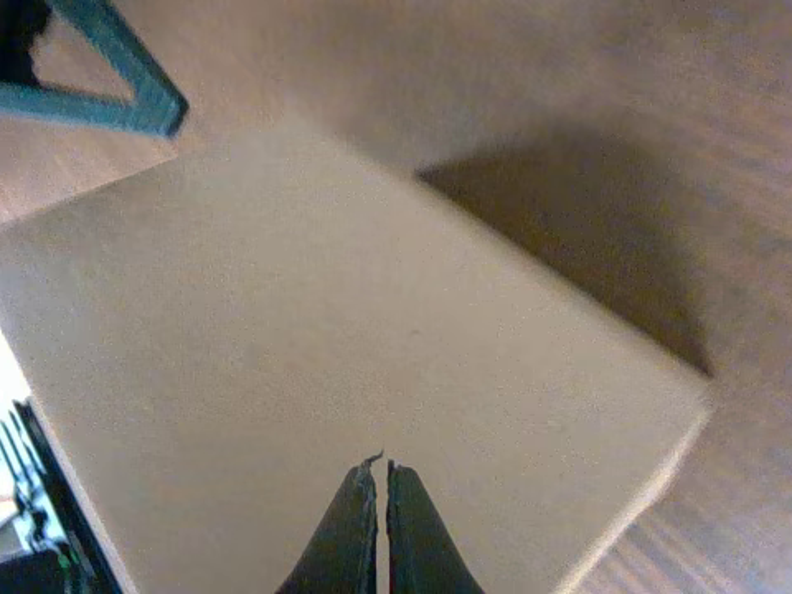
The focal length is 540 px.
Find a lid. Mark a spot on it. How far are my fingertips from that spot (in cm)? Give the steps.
Where the fingertips would meet: at (383, 491), depth: about 9.5 cm
Lid: at (289, 314), depth: about 16.8 cm
Ahead = object depth - fingertip depth = 16.8 - 9.5 = 7.3 cm
Right of the fingertips: about -3.0 cm
Down from the fingertips: about -2.9 cm
Straight-line distance = sqrt(ahead^2 + right^2 + down^2) = sqrt(7.3^2 + (-3.0)^2 + (-2.9)^2) = 8.4 cm
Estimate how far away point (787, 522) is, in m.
0.209
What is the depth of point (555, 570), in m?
0.116
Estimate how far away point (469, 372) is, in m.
0.151
